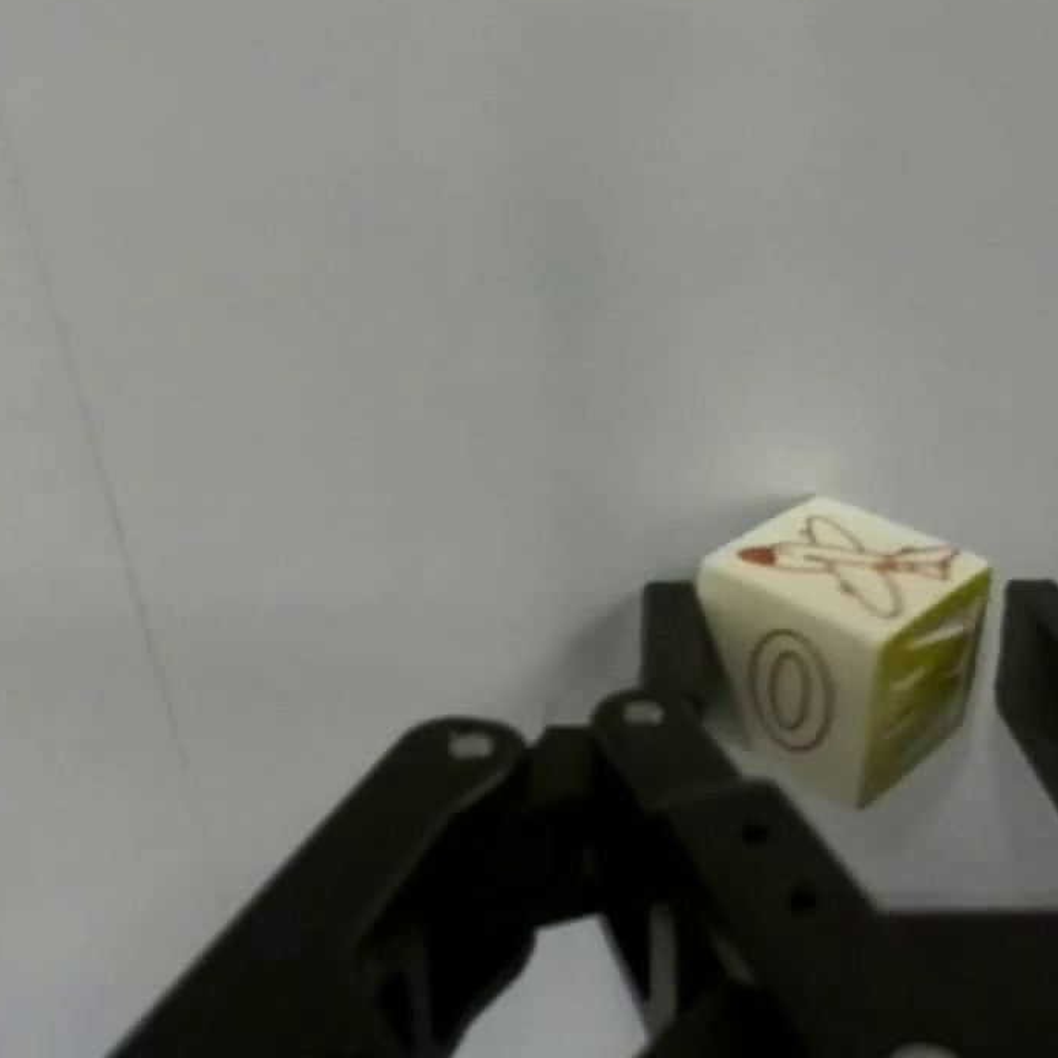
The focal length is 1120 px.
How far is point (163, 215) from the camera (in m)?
0.12
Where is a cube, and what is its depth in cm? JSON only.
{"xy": [845, 595], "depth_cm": 14.3}
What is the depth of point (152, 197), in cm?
11.5
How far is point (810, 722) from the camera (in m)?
0.15
